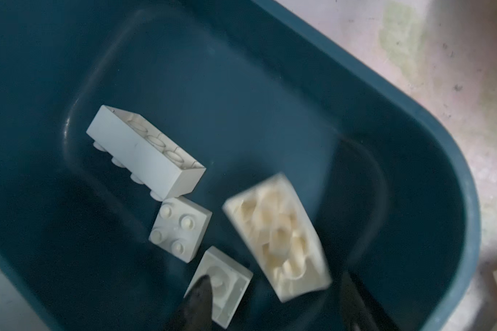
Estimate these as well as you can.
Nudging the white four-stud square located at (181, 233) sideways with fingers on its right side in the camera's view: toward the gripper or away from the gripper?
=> away from the gripper
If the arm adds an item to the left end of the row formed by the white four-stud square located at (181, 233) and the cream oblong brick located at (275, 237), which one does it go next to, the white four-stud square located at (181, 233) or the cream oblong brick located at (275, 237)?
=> the white four-stud square
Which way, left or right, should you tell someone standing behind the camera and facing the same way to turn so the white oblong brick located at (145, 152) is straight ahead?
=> left
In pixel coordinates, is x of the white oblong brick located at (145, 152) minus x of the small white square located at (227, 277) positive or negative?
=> negative
